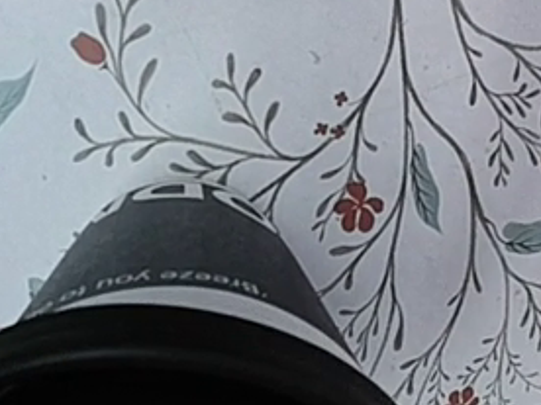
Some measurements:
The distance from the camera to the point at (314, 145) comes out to 194 mm.
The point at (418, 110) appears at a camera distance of 194 mm.
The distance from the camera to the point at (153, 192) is 193 mm.
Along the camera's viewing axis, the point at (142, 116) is 186 mm out.
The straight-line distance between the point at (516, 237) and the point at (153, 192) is 118 mm.
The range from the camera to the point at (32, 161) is 186 mm.
